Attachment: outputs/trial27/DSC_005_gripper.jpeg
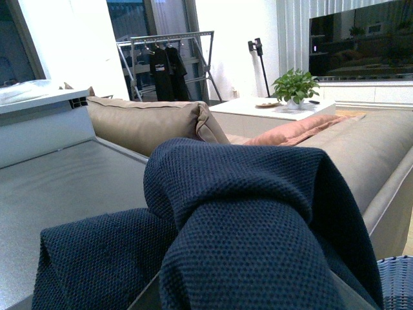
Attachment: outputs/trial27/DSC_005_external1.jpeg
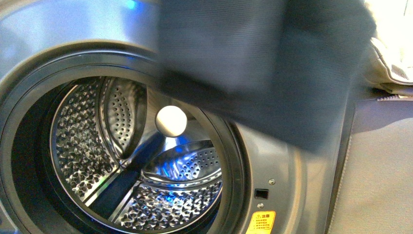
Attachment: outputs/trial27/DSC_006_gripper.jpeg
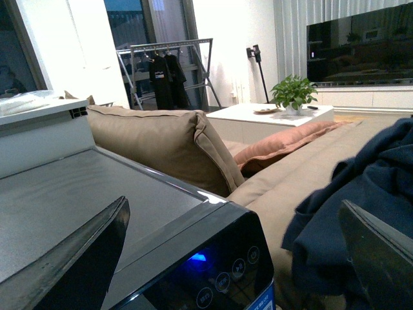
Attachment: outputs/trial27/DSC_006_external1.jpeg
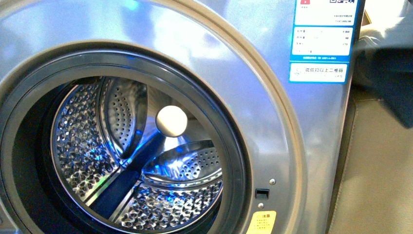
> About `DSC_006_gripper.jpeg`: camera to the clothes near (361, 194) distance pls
243 millimetres
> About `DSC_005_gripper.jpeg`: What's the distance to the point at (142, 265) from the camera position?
85 millimetres
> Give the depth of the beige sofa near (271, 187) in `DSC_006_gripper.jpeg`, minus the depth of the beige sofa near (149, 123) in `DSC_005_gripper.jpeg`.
-164 millimetres
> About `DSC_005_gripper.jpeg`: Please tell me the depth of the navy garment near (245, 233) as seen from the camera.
60 millimetres
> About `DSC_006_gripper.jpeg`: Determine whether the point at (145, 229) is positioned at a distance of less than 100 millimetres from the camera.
no
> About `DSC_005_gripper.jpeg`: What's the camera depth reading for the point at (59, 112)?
589 millimetres
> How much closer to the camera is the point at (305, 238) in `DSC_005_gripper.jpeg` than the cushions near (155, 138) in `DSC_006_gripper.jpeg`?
633 millimetres
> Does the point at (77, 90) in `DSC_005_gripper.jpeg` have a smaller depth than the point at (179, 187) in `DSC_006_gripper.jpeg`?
no
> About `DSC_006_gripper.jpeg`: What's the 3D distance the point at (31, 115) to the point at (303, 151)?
712 millimetres
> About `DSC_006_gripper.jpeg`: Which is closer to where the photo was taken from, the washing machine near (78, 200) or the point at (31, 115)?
the washing machine near (78, 200)
